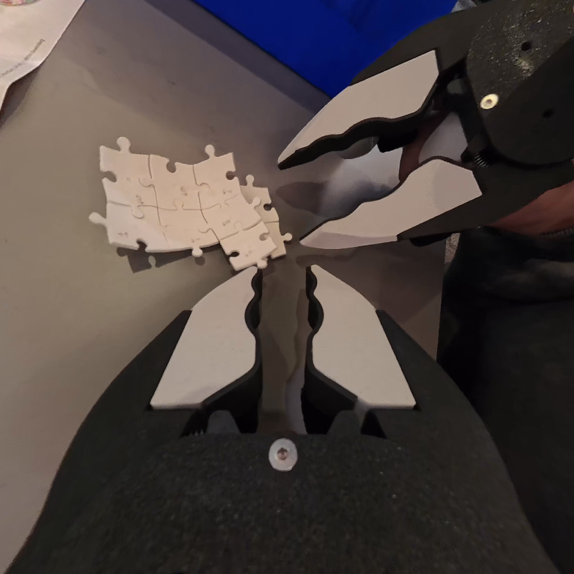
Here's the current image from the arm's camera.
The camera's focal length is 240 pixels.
Operator: which is nearer, the surface at (532,316) or the surface at (205,196)
Robot: the surface at (205,196)
Operator: Checking: how far is the surface at (463,155) from my camera right now?
Robot: roughly 11.8 cm
Operator: Report the depth value at the surface at (492,117).
Robot: roughly 10.7 cm
Operator: Is the surface at (400,338) farther from the camera than the surface at (442,207)? (Y/N)
Robot: N
Operator: How far into the scene is the surface at (513,395), counting from the camera?
Robot: roughly 17.7 cm
Operator: In three-dimensional space, how far apart are the surface at (442,207) and the surface at (463,155)?
Robot: roughly 2.7 cm
